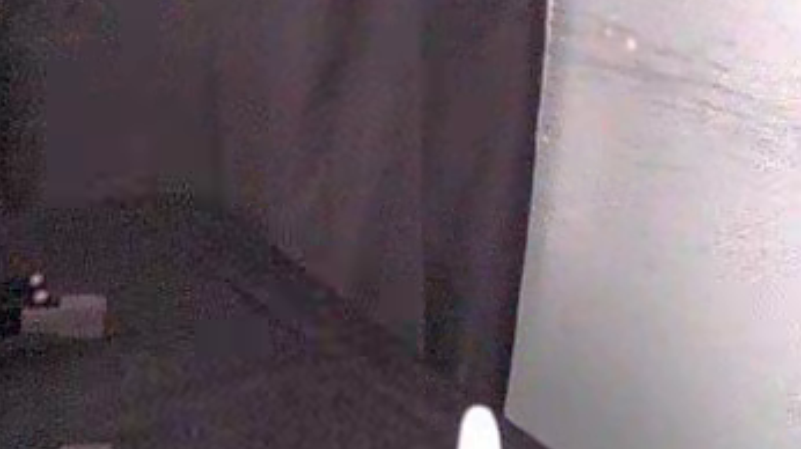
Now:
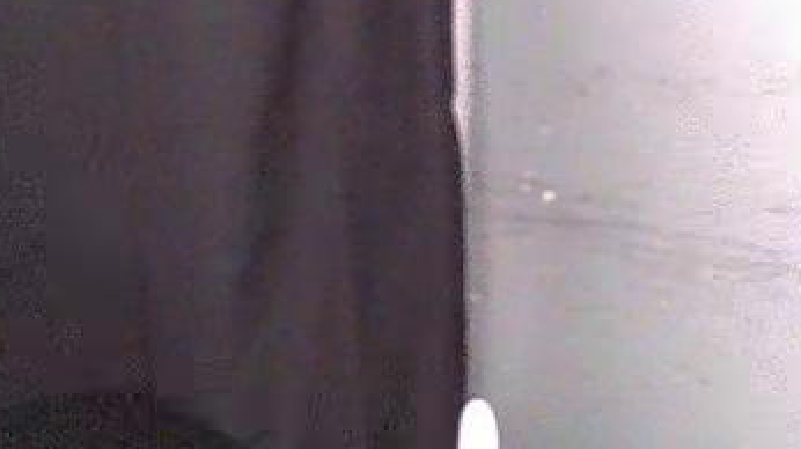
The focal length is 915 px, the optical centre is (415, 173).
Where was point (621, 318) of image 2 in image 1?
[690, 179]
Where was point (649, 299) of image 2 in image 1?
[721, 164]
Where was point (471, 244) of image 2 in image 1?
[548, 85]
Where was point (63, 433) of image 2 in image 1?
[128, 233]
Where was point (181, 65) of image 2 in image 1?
out of view
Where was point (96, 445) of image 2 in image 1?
[156, 247]
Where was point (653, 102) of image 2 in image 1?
out of view
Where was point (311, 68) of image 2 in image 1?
out of view
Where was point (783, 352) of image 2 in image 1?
out of view
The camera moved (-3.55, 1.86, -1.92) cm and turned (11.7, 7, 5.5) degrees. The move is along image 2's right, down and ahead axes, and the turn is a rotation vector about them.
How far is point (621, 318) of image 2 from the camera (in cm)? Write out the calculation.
In image 1: (690, 179)
Lens distortion: small
With the camera's turn undone = (690, 179) rotated by (-11.7, -7, -5.5) degrees = (584, 345)
Disparity in x = 584 − 621 = -37 px
Pixels from centre = 584 − 415 = 169 px
Depth = (focal length × move right − pixels from centre × move ahead) / disparity = (915 × (-3.55) − 169 × (-1.92)) / (-37) = (-3248.25 − (-324.48)) / (-37) = -2923.77 / (-37) = 79.0 cm
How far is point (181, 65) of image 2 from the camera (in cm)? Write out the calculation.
In image 1: out of view, so can't triangulate
Estimated depth ≈ 75.1 cm
